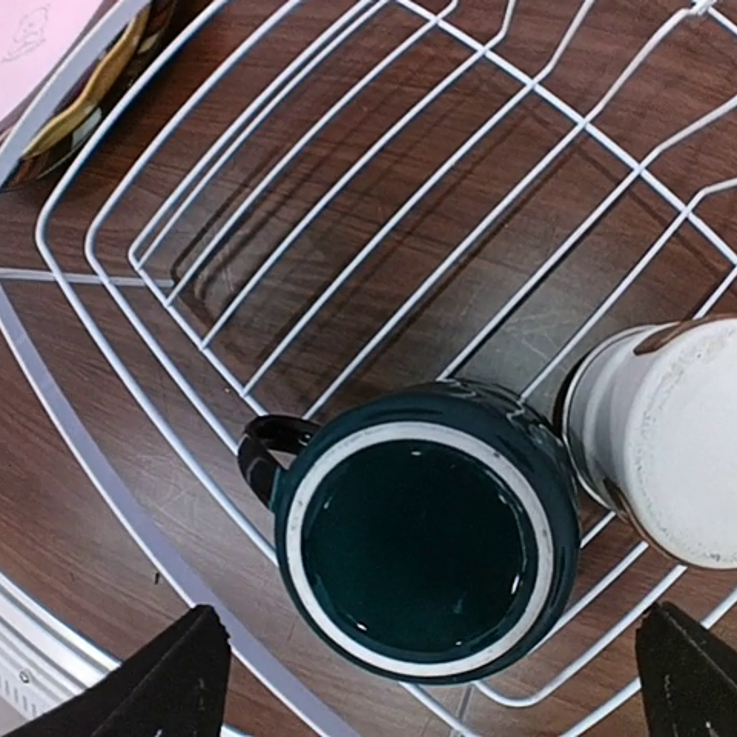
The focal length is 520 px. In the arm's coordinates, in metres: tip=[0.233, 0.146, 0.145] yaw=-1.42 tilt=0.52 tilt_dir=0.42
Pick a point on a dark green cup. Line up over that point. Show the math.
Dark green cup: at (426, 513)
Spot straight below the gripper: (452, 592)
Offset right in the picture ≈ -0.006 m
Offset up in the picture ≈ 0.020 m
Picture right, in the arm's axes = (cos(yaw), sin(yaw)) = (cos(-1.42), sin(-1.42)) = (0.150, -0.989)
Picture up, in the arm's axes = (-sin(yaw), cos(yaw)) = (0.989, 0.150)
Move = offset right * picture right + offset up * picture up = -0.006 * (0.150, -0.989) + 0.020 * (0.989, 0.150) = (0.019, 0.009) m
Target = tip + move = (0.233, 0.146) + (0.019, 0.009) = (0.252, 0.155) m
Distance to move = sqrt(0.019^2 + 0.009^2) = 0.021 m
Lined up before moving (within 0.02 m)? 0.021 >= 0.02, so no
